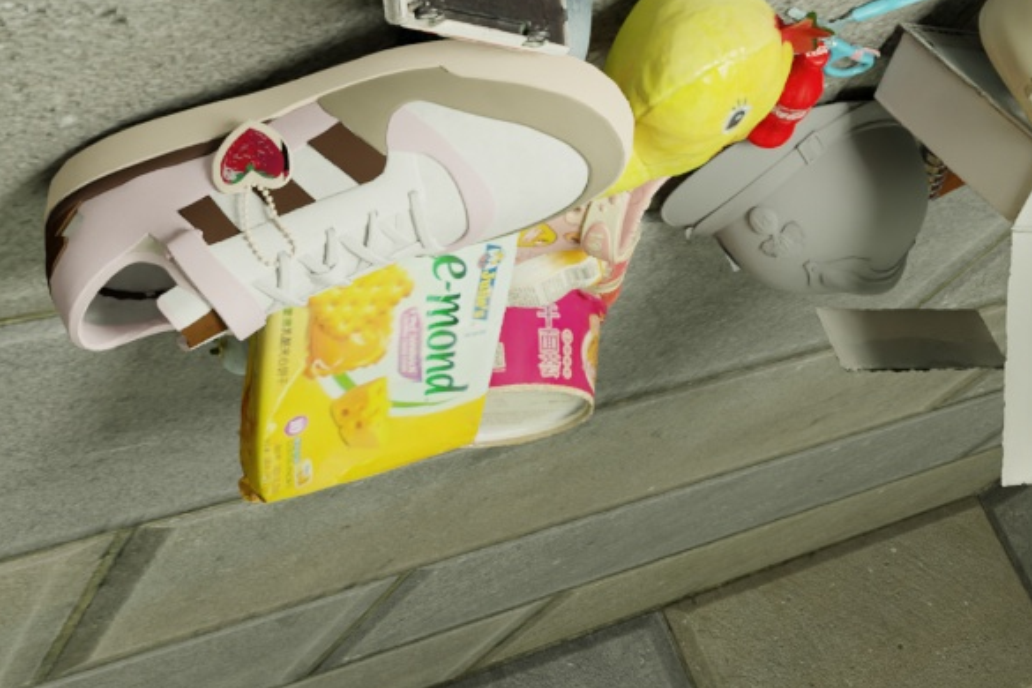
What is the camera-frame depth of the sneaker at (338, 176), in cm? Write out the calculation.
Edges: (49, 273), (628, 102)
True span parallel to the image plane ≈ 28.6 cm
Apparent span = √((628 - 49)² + (273 - 102)²) = 604 px
Focal length ≈ 1620 px
Distance = focal length × true span / apparent span = 1620 × 28.6 / 604 = 76.7 cm
